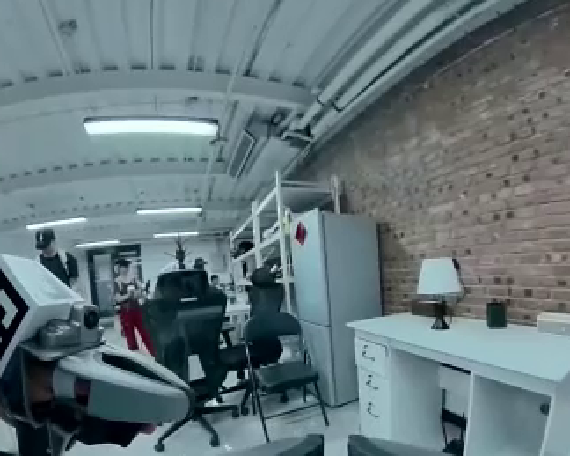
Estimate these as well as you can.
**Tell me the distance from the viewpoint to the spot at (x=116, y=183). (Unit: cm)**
419.5 cm

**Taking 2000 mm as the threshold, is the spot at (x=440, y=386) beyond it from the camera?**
No

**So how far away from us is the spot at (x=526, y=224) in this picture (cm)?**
100.7 cm

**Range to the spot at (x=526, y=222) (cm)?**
100.6 cm

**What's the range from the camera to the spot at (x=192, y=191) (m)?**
4.988 m

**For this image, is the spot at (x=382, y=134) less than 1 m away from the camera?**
No

